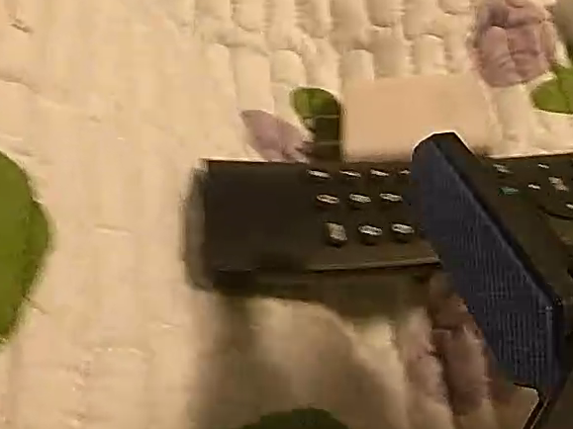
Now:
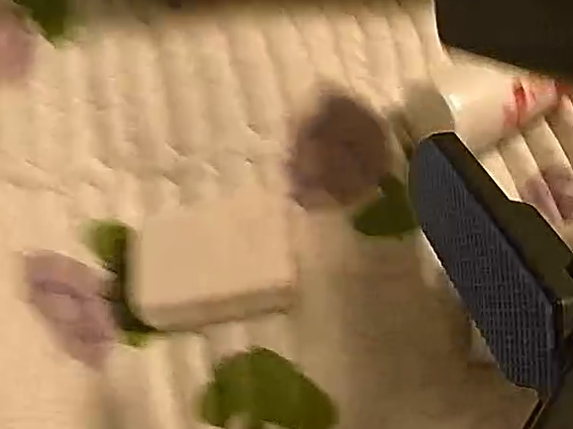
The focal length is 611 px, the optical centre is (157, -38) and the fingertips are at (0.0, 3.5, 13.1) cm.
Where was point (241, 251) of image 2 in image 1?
[433, 119]
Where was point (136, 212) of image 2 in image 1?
[334, 78]
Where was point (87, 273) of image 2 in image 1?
[290, 131]
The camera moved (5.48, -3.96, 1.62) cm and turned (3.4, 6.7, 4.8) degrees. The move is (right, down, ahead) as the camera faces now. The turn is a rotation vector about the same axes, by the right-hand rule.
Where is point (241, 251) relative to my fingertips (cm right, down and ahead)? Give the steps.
Same point in image 1: (433, 119)
Lens distortion: too large to triangulate
Depth by eye ~ 18.6 cm
Right of the camera ~ 2.8 cm
Down from the camera ~ 9.7 cm
From the fingertips = (right, down, depth) - fingertips = (2.8, 9.7, 18.6) - (0.0, 3.5, 13.1) = (2.8, 6.2, 5.5) cm
Is that point where the fingertips would close? no
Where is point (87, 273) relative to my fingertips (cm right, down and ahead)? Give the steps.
Same point in image 1: (290, 131)
Lens distortion: too large to triangulate
Depth by eye ~ 19.7 cm
Right of the camera ~ -2.5 cm
Down from the camera ~ 11.1 cm
From the fingertips = (right, down, depth) - fingertips = (-2.5, 11.1, 19.7) - (0.0, 3.5, 13.1) = (-2.5, 7.6, 6.6) cm
Is that point where the fingertips would close? no
